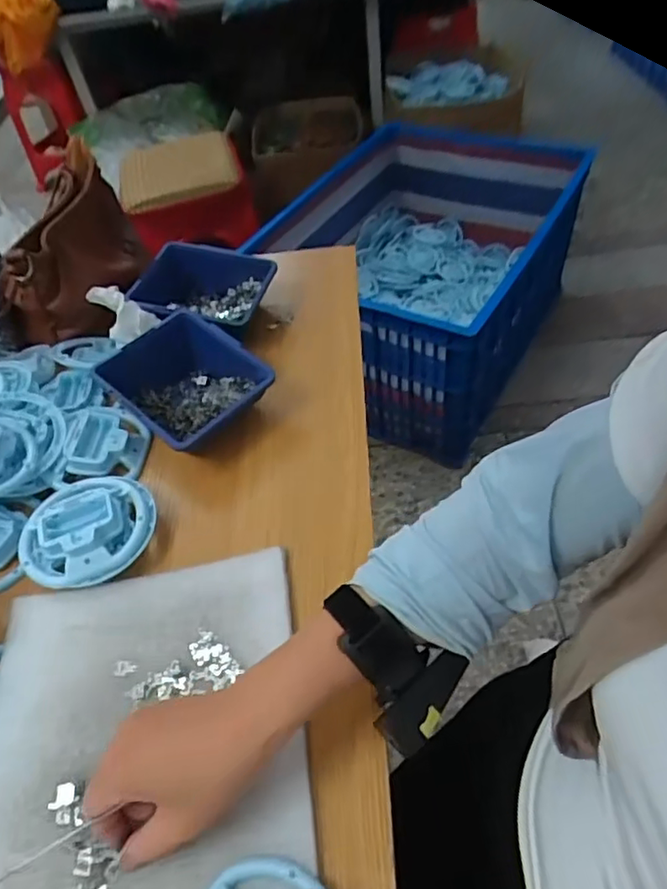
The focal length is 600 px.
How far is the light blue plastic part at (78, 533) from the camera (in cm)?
49.6
